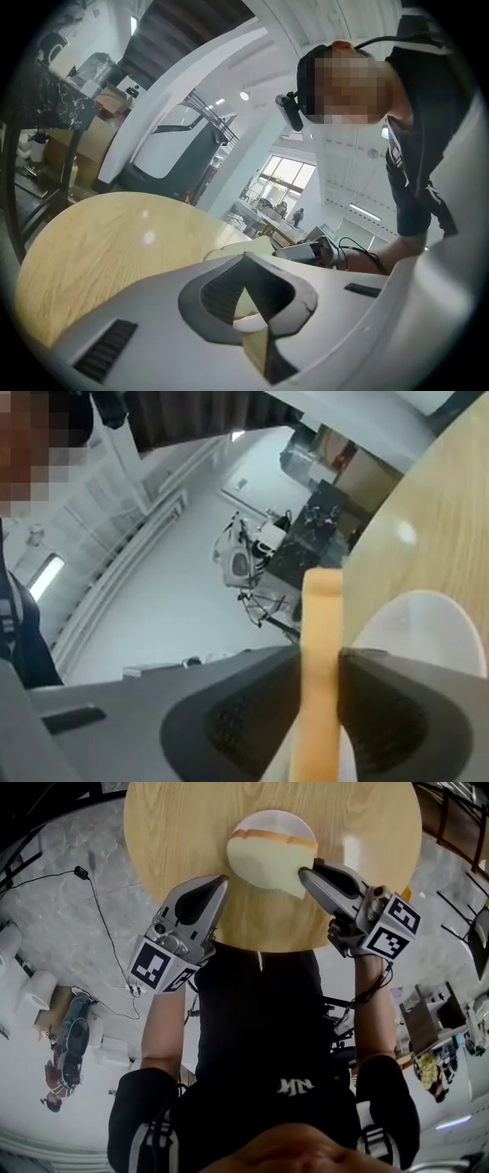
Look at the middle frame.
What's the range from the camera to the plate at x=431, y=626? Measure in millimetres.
around 122 millimetres

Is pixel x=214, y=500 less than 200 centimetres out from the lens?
no

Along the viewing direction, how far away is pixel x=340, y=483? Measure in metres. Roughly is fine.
around 1.00 metres

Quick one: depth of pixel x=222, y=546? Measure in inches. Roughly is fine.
around 47 inches

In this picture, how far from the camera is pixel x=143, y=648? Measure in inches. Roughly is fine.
around 122 inches

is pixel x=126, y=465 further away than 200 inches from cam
no

